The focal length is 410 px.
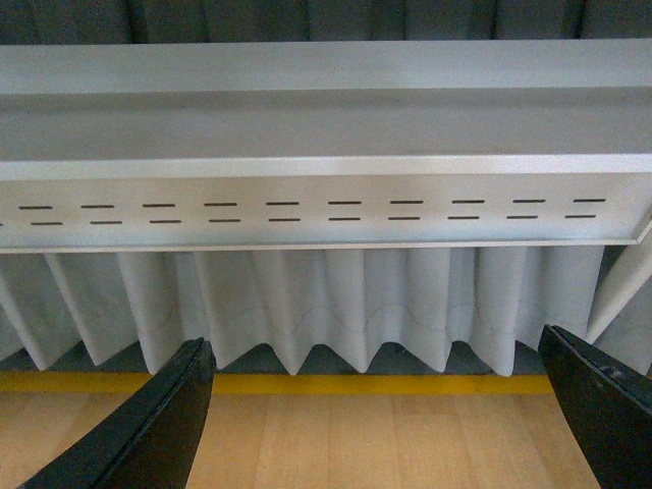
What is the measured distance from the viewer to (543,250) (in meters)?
0.678

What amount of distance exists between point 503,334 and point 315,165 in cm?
49.3

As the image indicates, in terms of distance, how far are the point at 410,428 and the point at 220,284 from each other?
0.418 m

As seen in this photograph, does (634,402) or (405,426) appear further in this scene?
(405,426)

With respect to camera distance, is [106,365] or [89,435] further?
[106,365]

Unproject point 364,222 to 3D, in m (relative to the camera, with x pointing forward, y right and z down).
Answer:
(0.611, 0.057, -0.040)

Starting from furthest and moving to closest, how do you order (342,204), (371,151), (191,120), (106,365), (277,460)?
(106,365)
(277,460)
(342,204)
(191,120)
(371,151)

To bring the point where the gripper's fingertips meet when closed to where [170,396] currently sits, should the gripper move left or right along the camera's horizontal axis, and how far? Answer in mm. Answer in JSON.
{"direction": "left", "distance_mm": 38}

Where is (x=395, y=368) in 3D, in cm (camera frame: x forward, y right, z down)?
(77.4, 13.3, 22.7)

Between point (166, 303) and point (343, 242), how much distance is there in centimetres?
34.6

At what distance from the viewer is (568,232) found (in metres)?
0.616

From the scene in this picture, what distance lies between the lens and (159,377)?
0.081 meters

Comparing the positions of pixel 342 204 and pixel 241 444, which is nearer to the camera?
pixel 342 204

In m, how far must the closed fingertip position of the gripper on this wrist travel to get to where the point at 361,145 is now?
0.364

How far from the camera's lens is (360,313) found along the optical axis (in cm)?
74.3

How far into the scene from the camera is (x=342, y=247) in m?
0.620

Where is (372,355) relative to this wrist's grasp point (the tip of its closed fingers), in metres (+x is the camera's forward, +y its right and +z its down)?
(0.607, 0.072, 0.162)

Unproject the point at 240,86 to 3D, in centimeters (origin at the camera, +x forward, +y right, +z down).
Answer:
(50.6, -10.7, -20.5)

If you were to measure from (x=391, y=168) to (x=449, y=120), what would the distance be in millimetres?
109

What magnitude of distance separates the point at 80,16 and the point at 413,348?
704 millimetres

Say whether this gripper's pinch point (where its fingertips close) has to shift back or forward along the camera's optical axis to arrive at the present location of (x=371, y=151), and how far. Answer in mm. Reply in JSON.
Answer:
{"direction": "forward", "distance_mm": 332}

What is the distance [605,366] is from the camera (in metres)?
0.080

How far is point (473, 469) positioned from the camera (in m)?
0.655

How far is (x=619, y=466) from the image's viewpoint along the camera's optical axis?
7.6 cm

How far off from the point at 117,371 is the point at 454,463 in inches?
24.64

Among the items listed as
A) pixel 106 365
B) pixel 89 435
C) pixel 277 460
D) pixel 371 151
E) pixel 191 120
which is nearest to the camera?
pixel 89 435

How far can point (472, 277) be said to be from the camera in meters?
0.747
